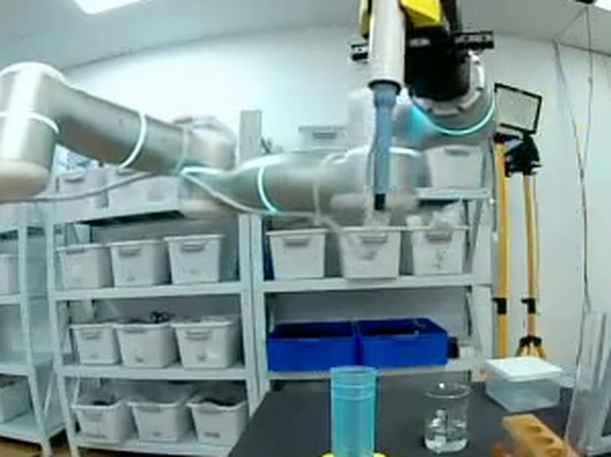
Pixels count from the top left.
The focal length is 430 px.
[INFO] farther one between the point at [223, 439] and the point at [336, 27]: The point at [336, 27].
[INFO] farther one between the point at [99, 431] and the point at [436, 103]: The point at [99, 431].
[INFO] farther one between the point at [501, 374] and the point at [387, 72]: The point at [501, 374].
[INFO] the point at [501, 374] to the point at [387, 72] dist: 1.9 feet.
[INFO] the point at [471, 184] depth value: 6.5 feet.
